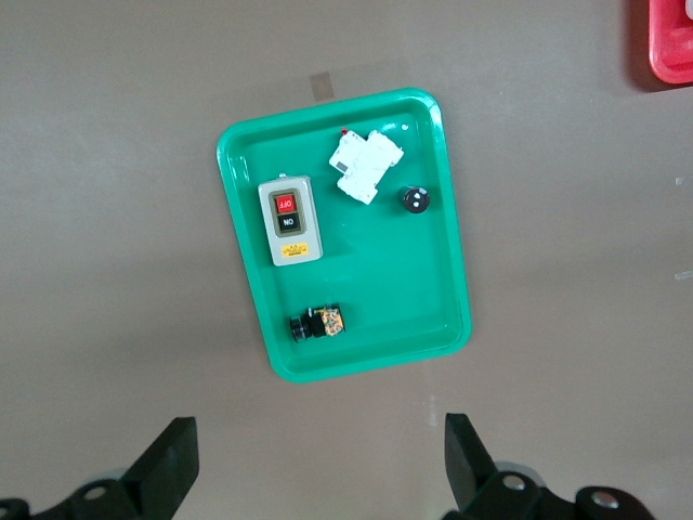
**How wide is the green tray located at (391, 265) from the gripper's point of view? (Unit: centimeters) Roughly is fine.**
I'd say 26 cm.

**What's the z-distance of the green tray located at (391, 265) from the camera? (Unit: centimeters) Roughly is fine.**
I'd estimate 54 cm.

